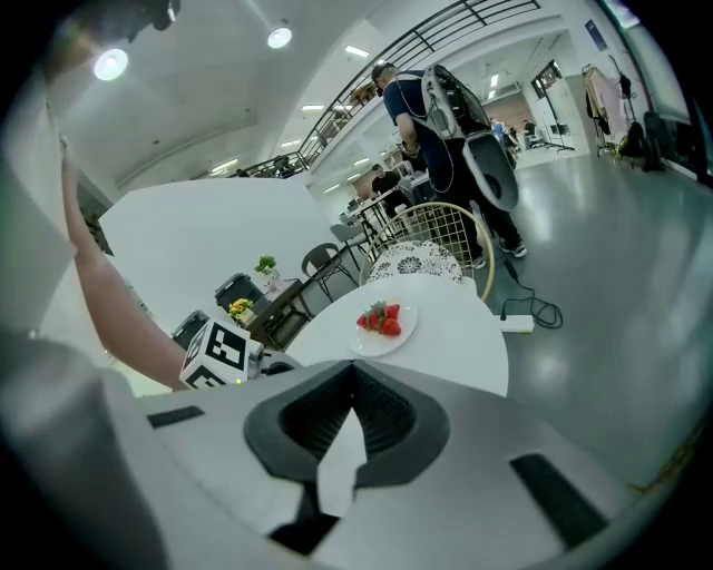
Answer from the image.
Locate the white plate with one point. (374, 343)
